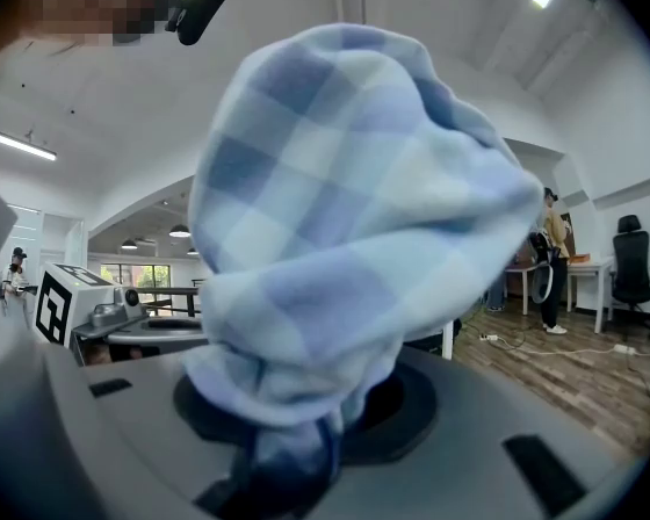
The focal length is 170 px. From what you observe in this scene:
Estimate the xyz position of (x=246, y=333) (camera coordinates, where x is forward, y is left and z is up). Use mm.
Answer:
(52, 25, -24)

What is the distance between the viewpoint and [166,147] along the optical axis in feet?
4.341

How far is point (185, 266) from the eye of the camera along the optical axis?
5404 mm

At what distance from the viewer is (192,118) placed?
4.173 ft

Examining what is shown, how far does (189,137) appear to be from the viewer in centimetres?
128.1

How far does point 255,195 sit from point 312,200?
0.070 ft

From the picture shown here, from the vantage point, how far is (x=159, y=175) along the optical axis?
1324 millimetres

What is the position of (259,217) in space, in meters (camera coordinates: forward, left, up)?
(0.057, 0.023, 0.015)

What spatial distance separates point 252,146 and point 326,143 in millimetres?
26

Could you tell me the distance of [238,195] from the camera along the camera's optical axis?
0.059 metres

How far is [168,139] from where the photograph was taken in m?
1.320

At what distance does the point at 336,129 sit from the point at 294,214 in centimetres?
3.3

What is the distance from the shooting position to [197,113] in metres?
1.259

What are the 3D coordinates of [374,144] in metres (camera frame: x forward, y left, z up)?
(0.050, -0.016, 0.037)

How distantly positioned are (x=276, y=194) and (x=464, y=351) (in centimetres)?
234.7

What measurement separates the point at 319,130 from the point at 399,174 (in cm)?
3.1

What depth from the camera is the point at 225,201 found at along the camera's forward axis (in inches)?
2.36
